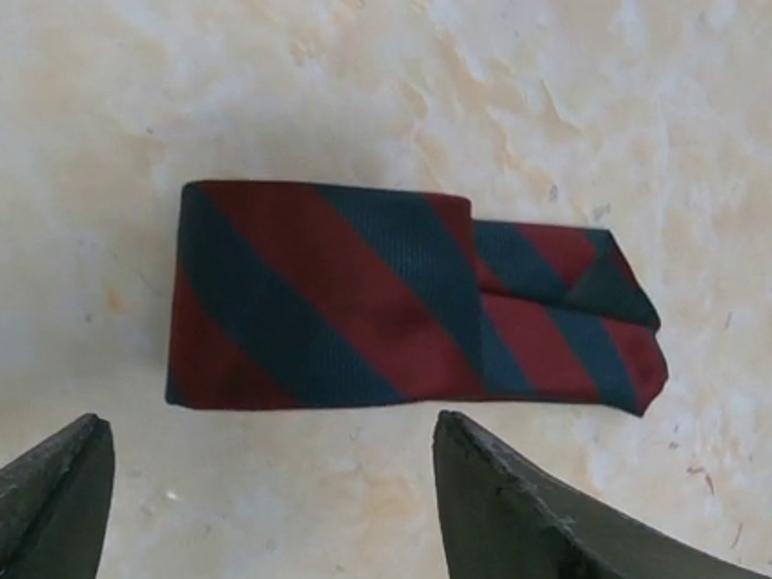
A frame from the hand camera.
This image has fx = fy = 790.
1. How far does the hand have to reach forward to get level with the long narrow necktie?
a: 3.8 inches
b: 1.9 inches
b
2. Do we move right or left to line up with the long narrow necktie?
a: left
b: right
b
